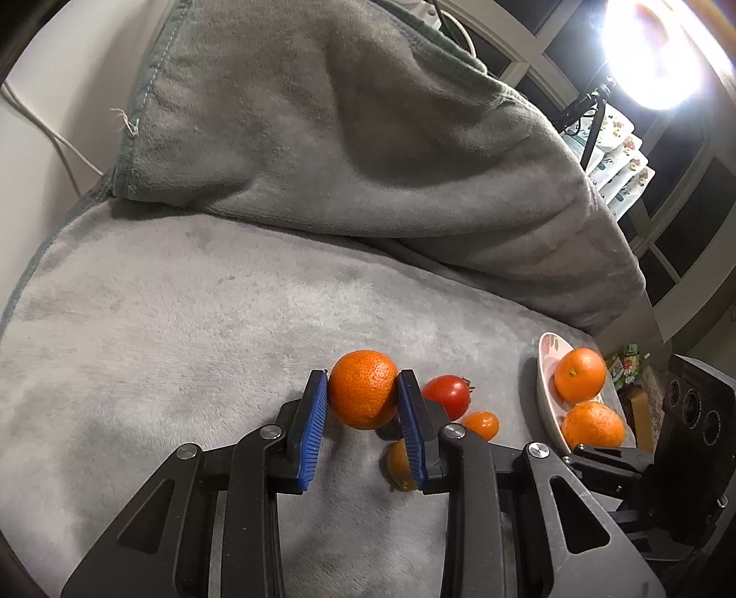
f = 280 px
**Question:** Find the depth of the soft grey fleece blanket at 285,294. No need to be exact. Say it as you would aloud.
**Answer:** eighteen centimetres

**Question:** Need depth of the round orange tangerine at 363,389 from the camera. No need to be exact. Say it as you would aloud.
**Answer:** eleven centimetres

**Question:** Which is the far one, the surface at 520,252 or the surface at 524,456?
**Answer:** the surface at 520,252

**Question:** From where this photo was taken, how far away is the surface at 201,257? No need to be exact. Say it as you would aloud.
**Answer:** sixteen centimetres

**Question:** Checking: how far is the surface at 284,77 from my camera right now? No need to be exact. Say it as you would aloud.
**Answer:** fourteen centimetres

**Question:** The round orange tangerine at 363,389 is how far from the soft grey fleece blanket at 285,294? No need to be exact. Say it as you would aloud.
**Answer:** nine centimetres

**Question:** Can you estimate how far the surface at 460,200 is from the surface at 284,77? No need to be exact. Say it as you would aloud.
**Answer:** seventeen centimetres

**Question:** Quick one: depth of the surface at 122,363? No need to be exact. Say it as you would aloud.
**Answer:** ten centimetres

